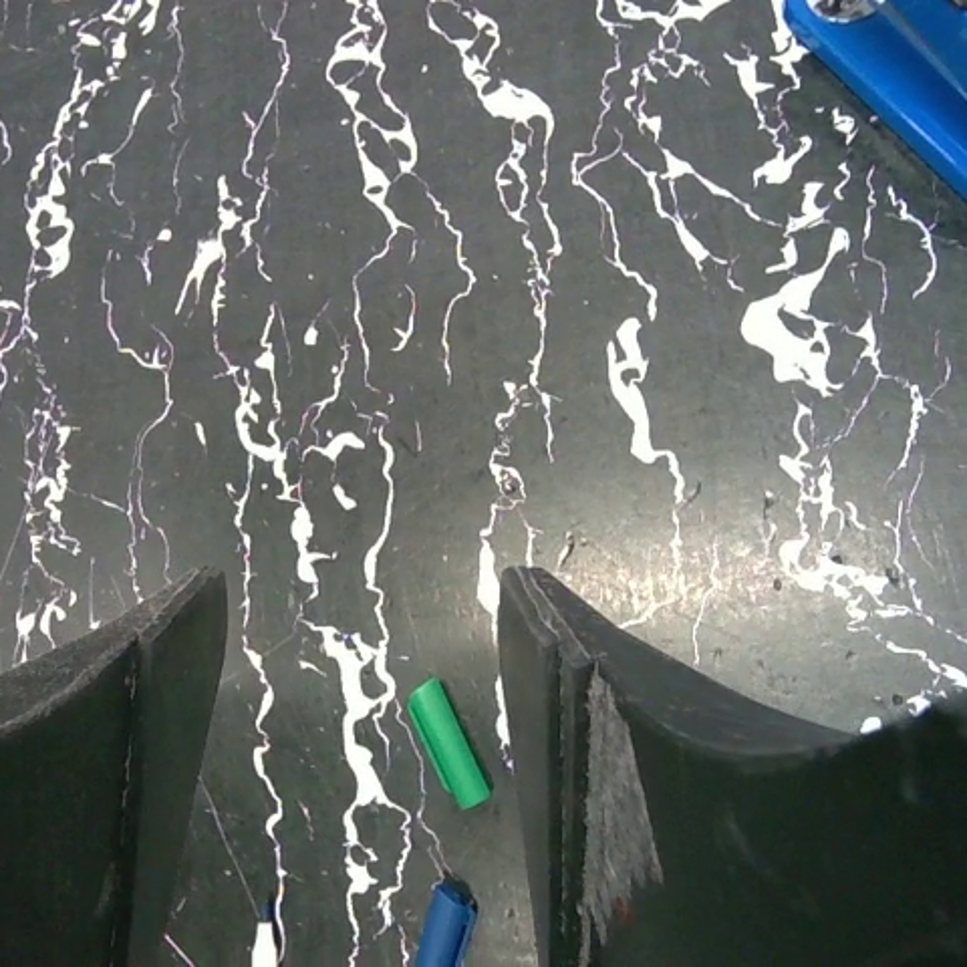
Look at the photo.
**Suppose the image is a map with north at the bottom. Is the blue stapler north of the blue cap at pixel [450, 921]?**
No.

**If this image loads line by line from the bottom up, which of the blue stapler or the green cap at pixel [436, 724] appears on screen first?**
The green cap.

**Which side, left or right, should the arm veer to deliberately nudge the blue stapler?**
Right.

**With the camera turning leftward, would whatever is at the centre of the current view leave the shot earlier or later than the blue stapler?**
Later.

